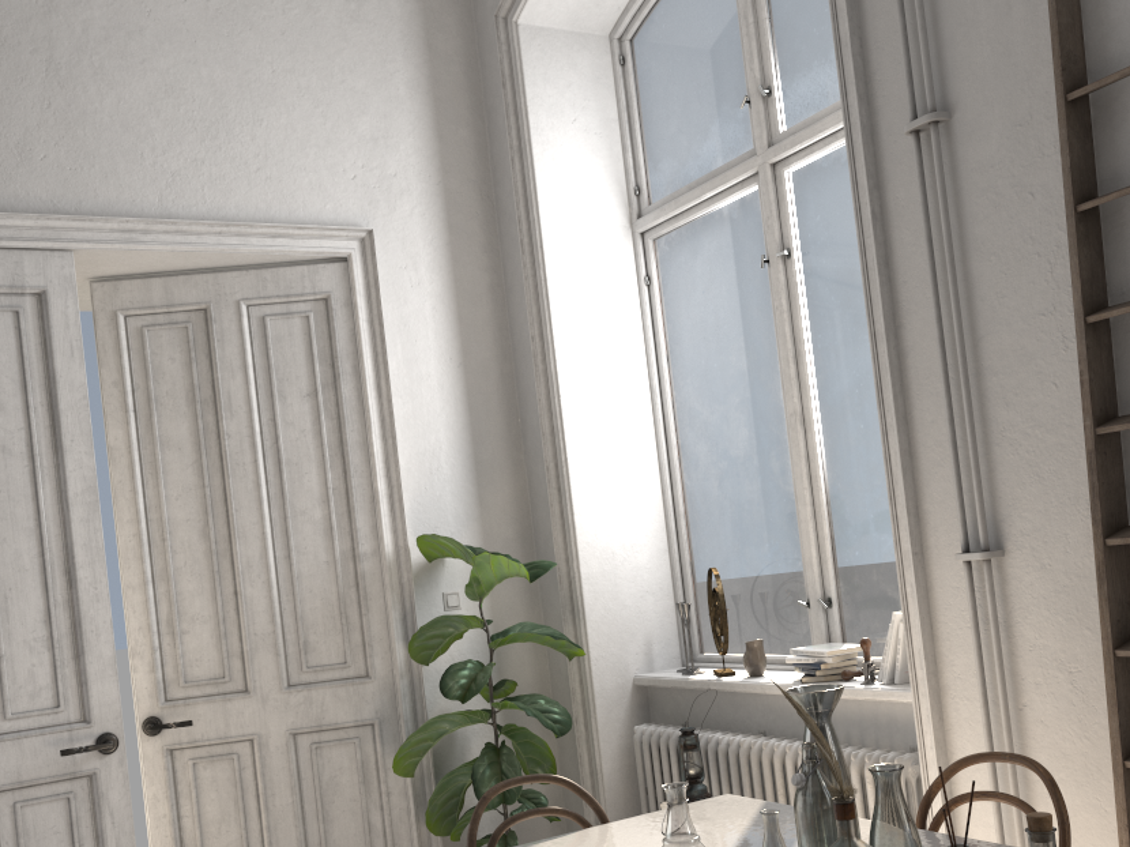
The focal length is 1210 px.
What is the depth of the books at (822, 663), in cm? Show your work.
Endpoints: (786, 662), (857, 663)
True span ≈ 25.3 cm
Apparent span = sqrt((857 - 786)^2 + (663 - 662)^2) = 71 px
Distance = focal length * true span / apparent span = 1210 * 25.3 / 71 = 431.2 cm
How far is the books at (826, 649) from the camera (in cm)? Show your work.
Endpoints: (790, 651), (862, 651)
True span ≈ 25.6 cm
Apparent span = 862 - 790 = 72 px
Distance = focal length * true span / apparent span = 1210 * 25.6 / 72 = 430.2 cm
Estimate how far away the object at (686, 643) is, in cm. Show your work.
Endpoints: (686, 601), (687, 675)
True span ≈ 30.9 cm
Apparent span = sqrt((687 - 686)^2 + (675 - 601)^2) = 74 px
Distance = focal length * true span / apparent span = 1210 * 30.9 / 74 = 505.3 cm
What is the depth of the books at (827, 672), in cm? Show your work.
Endpoints: (802, 670), (860, 672)
True span ≈ 20.7 cm
Apparent span = sqrt((860 - 802)^2 + (672 - 670)^2) = 58 px
Distance = focal length * true span / apparent span = 1210 * 20.7 / 58 = 431.8 cm
